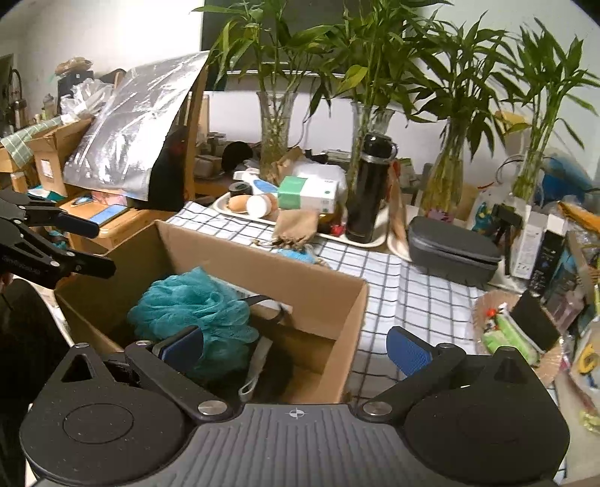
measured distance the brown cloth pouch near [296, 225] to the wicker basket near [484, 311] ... 424mm
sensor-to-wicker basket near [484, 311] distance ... 435mm
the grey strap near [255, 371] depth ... 284mm
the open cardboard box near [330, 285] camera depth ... 263mm
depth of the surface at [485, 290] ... 504mm
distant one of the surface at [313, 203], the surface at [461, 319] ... The surface at [313, 203]
